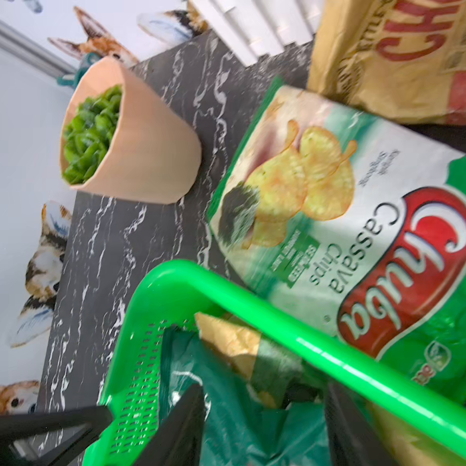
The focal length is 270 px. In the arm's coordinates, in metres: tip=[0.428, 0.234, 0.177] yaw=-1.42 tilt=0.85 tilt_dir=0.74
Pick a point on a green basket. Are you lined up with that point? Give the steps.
Green basket: pixel (179, 290)
Spot straight below the gripper: (324, 365)
Gap right in the image ≈ -0.141 m
Gap up in the image ≈ 0.041 m
Image right, in the arm's axes = (cos(yaw), sin(yaw)) = (cos(-1.42), sin(-1.42)) = (0.150, -0.989)
Image up, in the arm's axes = (-sin(yaw), cos(yaw)) = (0.989, 0.150)
Move = gap right * image right + gap up * image up = -0.141 * (0.150, -0.989) + 0.041 * (0.989, 0.150) = (0.019, 0.146) m
Goal = tip + move = (0.428, 0.234) + (0.019, 0.146) = (0.447, 0.380) m
Distance to move = sqrt(0.019^2 + 0.146^2) = 0.147 m
Lined up (within 0.02 m)? 0.147 >= 0.02, so no
